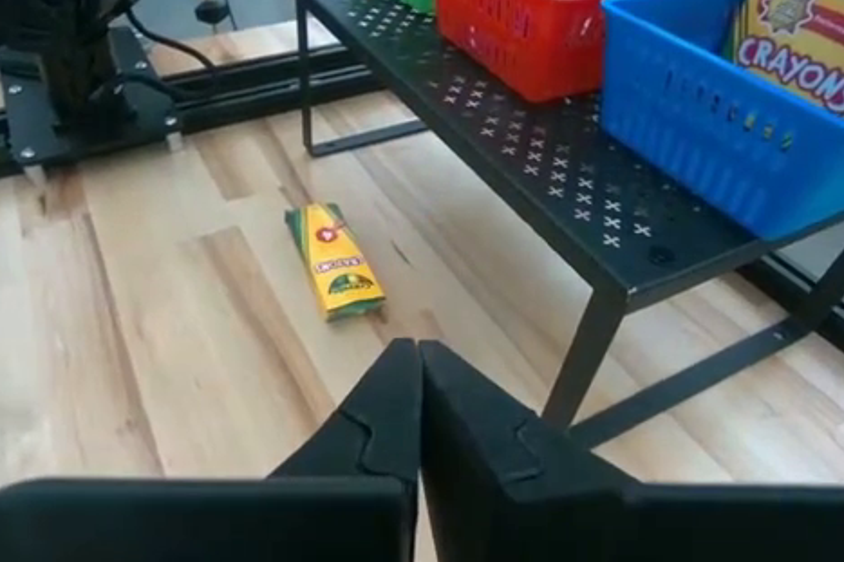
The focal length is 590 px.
How far should the jaws open to grab the yellow crayon box (meters)? It's about 0.037 m across.
